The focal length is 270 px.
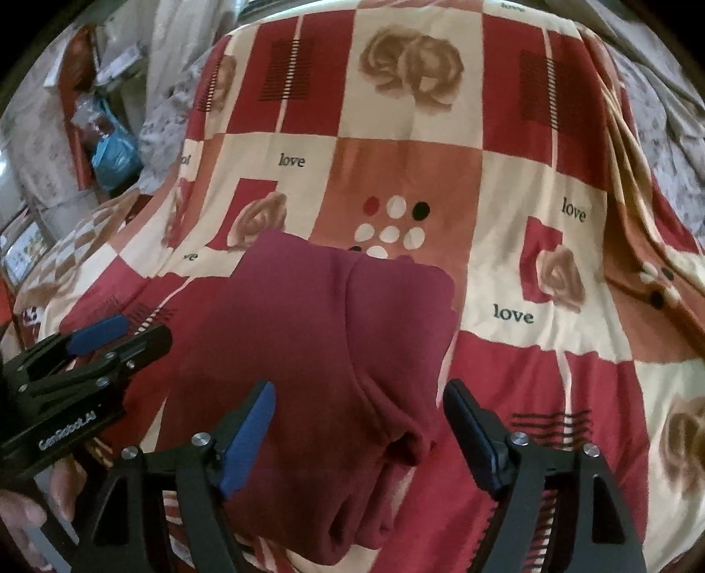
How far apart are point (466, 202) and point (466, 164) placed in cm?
6.5

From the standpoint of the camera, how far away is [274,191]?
445 mm

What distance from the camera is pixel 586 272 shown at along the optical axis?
12.64 inches

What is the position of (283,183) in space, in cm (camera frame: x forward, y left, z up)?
(44.1, 13.0, 23.3)

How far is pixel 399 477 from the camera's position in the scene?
6.04 inches

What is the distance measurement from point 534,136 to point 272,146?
0.469m

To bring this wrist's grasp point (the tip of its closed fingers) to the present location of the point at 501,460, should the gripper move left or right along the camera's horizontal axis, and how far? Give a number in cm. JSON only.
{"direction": "right", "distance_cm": 4.2}

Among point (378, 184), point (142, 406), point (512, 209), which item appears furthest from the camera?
point (378, 184)

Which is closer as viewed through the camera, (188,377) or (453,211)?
(188,377)

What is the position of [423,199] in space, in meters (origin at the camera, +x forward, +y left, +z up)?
(0.393, -0.107, 0.175)

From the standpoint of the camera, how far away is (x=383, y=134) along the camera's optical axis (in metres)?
0.379

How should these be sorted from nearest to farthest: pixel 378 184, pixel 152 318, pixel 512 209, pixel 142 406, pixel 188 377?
1. pixel 188 377
2. pixel 142 406
3. pixel 152 318
4. pixel 512 209
5. pixel 378 184

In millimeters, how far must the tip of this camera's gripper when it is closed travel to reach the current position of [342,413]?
31

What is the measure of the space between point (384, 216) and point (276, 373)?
1.074 ft

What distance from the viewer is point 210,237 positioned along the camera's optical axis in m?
0.444

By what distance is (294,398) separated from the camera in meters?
0.158

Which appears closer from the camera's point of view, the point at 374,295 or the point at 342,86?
the point at 374,295

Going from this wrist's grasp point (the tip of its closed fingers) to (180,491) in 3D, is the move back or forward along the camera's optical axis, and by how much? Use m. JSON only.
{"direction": "back", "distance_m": 0.082}

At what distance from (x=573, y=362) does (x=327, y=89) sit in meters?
0.557

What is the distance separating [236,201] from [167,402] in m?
0.411

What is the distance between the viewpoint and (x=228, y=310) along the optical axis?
0.200 meters

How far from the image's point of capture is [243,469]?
72 millimetres

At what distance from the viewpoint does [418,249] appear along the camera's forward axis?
385mm

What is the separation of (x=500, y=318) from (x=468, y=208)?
0.191m

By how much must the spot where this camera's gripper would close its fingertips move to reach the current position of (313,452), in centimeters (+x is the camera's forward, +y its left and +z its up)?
(0.6, 2.4, -4.2)

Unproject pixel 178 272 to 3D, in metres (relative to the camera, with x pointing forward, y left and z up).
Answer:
(0.380, 0.295, 0.066)

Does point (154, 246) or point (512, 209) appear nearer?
point (512, 209)
